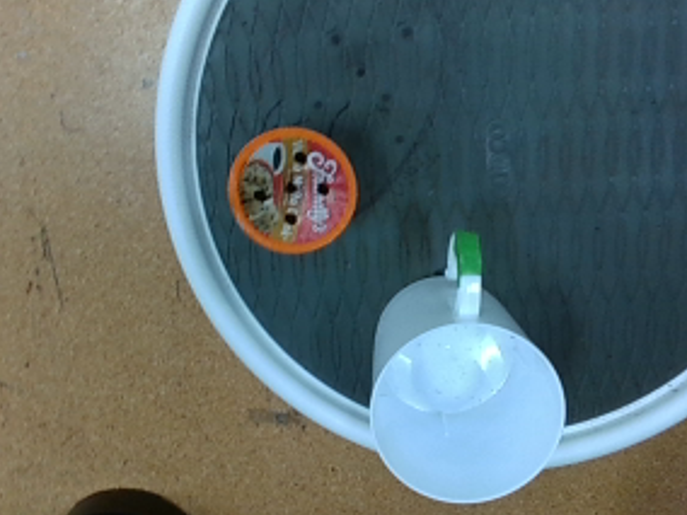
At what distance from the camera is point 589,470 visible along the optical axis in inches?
22.45

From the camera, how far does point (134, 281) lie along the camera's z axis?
1.760 feet

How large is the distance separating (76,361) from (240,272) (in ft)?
0.87

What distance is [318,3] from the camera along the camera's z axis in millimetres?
314

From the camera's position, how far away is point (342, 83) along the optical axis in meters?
0.32

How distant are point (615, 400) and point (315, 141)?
19.7cm

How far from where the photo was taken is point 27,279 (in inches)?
21.19

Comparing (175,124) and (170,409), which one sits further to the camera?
(170,409)

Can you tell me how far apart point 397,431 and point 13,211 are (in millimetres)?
348

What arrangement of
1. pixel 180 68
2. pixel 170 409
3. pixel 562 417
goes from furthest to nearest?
pixel 170 409 > pixel 180 68 > pixel 562 417

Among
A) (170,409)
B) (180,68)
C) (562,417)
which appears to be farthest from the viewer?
(170,409)

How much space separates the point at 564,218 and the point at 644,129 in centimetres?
5.1

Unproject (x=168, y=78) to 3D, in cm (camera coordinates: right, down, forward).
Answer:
(-7.3, -7.5, 31.3)

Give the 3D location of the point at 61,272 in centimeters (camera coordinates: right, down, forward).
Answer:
(-20.0, 1.0, 53.6)

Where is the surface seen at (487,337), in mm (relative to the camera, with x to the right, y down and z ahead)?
(66, 37, 338)

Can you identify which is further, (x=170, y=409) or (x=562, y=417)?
(x=170, y=409)

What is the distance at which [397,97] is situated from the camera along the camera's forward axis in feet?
1.06

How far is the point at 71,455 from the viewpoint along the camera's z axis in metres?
0.58

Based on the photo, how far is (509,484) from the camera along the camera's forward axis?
11.09 inches

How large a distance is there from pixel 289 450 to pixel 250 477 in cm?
3.9

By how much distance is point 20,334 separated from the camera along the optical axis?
55.1cm

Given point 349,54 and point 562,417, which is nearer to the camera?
point 562,417

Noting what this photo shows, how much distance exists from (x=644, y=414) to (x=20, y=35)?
1.434 feet
